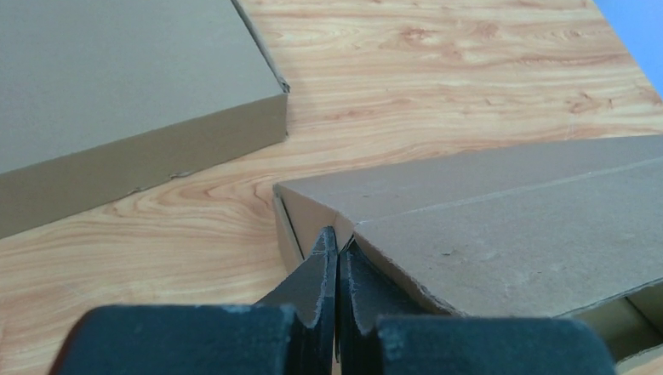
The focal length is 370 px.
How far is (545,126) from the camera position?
0.44m

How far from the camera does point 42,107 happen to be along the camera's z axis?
255mm

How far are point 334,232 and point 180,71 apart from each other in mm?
220

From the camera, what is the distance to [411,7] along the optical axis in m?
0.48

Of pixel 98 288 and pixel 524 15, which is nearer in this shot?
pixel 98 288

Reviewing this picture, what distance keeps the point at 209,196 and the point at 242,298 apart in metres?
0.09

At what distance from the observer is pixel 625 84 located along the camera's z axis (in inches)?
20.18

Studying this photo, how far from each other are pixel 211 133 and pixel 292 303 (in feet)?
0.80

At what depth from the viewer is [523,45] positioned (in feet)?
1.64

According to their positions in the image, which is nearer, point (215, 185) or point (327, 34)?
point (215, 185)

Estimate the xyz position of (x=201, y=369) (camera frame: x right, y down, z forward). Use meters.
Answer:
(-0.011, 0.015, 0.030)

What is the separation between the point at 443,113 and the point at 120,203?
332 mm

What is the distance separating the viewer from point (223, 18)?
323 millimetres

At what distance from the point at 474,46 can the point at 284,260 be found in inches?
14.86

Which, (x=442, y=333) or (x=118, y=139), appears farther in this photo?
(x=118, y=139)

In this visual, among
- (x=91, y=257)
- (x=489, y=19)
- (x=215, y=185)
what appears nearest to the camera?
(x=91, y=257)

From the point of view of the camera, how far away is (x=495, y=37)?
49.4 cm

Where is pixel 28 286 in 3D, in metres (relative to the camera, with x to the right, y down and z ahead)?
(-0.213, 0.070, 0.260)

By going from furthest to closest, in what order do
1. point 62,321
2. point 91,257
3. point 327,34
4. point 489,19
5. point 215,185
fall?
point 489,19, point 327,34, point 215,185, point 91,257, point 62,321

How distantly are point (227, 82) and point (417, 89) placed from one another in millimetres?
223

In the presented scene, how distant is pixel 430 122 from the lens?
1.327 ft

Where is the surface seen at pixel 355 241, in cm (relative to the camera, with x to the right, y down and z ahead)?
(0.8, 1.9, 12.7)

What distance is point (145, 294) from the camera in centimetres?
27.3
